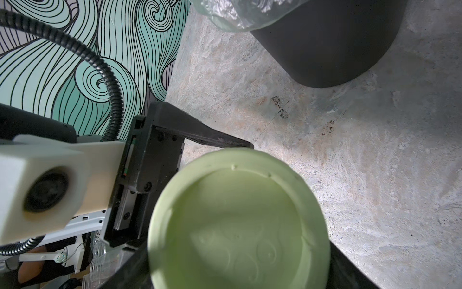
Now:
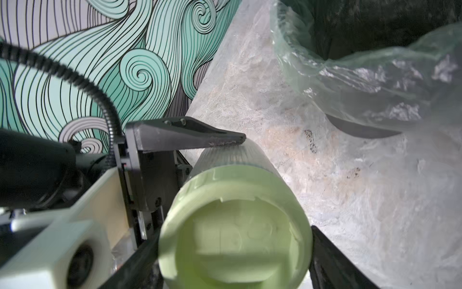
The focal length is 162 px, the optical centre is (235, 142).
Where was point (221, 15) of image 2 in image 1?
[177, 9]
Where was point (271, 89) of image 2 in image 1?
[233, 66]
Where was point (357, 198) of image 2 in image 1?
[337, 154]
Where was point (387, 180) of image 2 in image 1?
[364, 124]
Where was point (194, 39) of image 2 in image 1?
[153, 39]
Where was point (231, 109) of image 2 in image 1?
[200, 99]
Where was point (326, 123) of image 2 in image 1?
[291, 84]
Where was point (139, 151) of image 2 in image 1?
moved
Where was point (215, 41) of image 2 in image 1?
[176, 37]
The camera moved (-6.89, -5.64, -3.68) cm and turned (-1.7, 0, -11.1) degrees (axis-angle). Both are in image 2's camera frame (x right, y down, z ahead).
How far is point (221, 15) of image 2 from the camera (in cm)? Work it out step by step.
Match in image 1: (177, 9)
Lens distortion: small, but non-square pixels can throw off triangulation
Estimated depth ≈ 64.6 cm
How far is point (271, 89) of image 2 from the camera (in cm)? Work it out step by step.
Match in image 1: (233, 66)
Lens distortion: small, but non-square pixels can throw off triangulation
Estimated depth ≈ 46.2 cm
